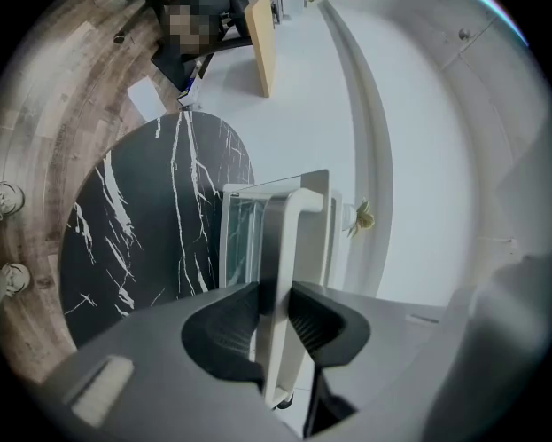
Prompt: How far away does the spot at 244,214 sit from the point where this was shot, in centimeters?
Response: 27.6cm

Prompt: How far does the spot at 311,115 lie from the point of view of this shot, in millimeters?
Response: 739mm

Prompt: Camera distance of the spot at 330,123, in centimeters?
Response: 73.8cm

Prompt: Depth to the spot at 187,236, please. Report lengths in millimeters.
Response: 196mm

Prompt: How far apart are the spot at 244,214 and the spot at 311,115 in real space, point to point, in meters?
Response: 0.885m

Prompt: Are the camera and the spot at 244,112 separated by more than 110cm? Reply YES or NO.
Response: NO

